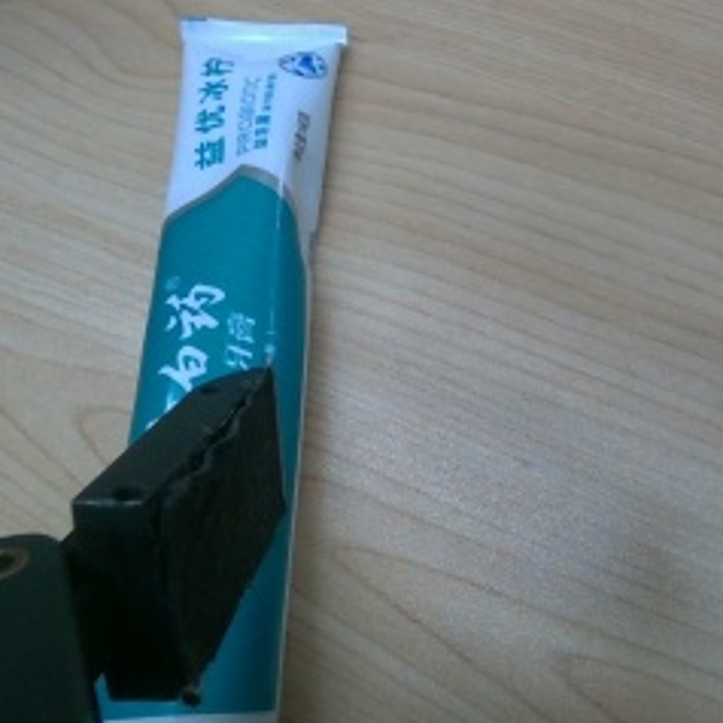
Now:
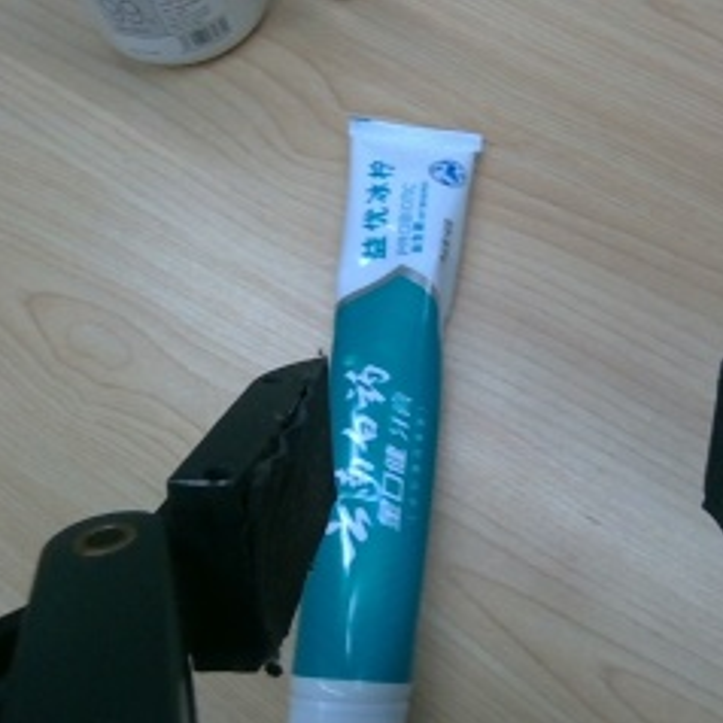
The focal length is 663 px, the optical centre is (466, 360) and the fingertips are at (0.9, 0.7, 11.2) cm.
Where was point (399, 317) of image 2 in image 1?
[240, 224]
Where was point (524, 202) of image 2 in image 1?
[404, 96]
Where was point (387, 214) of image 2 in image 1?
[224, 112]
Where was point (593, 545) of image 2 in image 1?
[528, 494]
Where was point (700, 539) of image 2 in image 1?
[669, 469]
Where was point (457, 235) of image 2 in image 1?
[318, 133]
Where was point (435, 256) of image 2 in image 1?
[286, 151]
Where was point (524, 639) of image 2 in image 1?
[444, 632]
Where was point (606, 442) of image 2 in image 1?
[532, 361]
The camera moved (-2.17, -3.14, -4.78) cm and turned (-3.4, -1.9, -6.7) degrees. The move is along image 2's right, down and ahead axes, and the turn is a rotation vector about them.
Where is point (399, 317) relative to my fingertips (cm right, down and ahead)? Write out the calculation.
In image 1: (240, 224)
Lens distortion: small
Without the rotation = (240, 224) rotated by (3.4, 1.9, 6.7) degrees = (281, 160)
Shift in y = 160 − 317 = -157 px
Pixels from centre = 160 − 360 = -200 px
Depth = (focal length × move down − pixels from centre × move ahead) ÷ shift = (663 × (-3.14) − (-200) × (-4.78)) ÷ (-157) = (-2081.82 − 956) ÷ (-157) = -3037.82 ÷ (-157) = 19.3 cm
Right of the camera = (x − centre x) × depth ÷ focal length = (399 − 466) × 19.3 ÷ 663 = -2.0 cm
Down from the camera = (y − centre y) × depth ÷ focal length = (317 − 360) × 19.3 ÷ 663 = -1.3 cm
Offset = (right, down, depth) − fingertips = (-2.0, -1.3, 19.3) − (0.9, 0.7, 11.2) = (-2.9, -2.0, 8.1) cm
If I closed now, would that point be between the fingertips? no
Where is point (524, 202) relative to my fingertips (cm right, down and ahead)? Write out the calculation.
In image 1: (404, 96)
Lens distortion: small
Without the rotation = (404, 96) rotated by (3.4, 1.9, 6.7) degrees = (459, 46)
Shift in y = 46 − 202 = -156 px
Pixels from centre = 46 − 360 = -314 px
Depth = (focal length × move down − pixels from centre × move ahead) ÷ shift = (663 × (-3.14) − (-314) × (-4.78)) ÷ (-156) = (-2081.82 − 1500.92) ÷ (-156) = -3582.74 ÷ (-156) = 23.0 cm
Right of the camera = (x − centre x) × depth ÷ focal length = (524 − 466) × 23.0 ÷ 663 = 2.0 cm
Down from the camera = (y − centre y) × depth ÷ focal length = (202 − 360) × 23.0 ÷ 663 = -5.5 cm
Offset = (right, down, depth) − fingertips = (2.0, -5.5, 23.0) − (0.9, 0.7, 11.2) = (1.1, -6.2, 11.8) cm
If I closed now, would that point be between the fingertips? no
